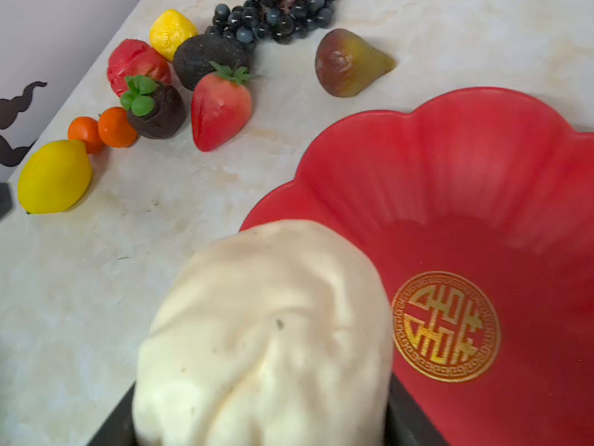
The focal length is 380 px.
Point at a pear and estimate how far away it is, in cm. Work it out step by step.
Pixel: (348, 65)
Opposite edges: (318, 47), (371, 82)
Size in pixels = √((371 - 318)² + (82 - 47)²) = 64 px
Real size ≈ 5.3 cm
Distance = focal length · real size / size in pixels = 380 · 5.3 / 64 = 31.5 cm
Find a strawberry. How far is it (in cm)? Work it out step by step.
Pixel: (222, 106)
Opposite edges: (191, 106), (251, 106)
Size in pixels = 251 - 191 = 60 px
Real size ≈ 5.8 cm
Distance = focal length · real size / size in pixels = 380 · 5.8 / 60 = 36.7 cm
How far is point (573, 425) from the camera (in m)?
0.18
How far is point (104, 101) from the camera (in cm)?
52.0
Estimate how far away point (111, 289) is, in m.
0.36
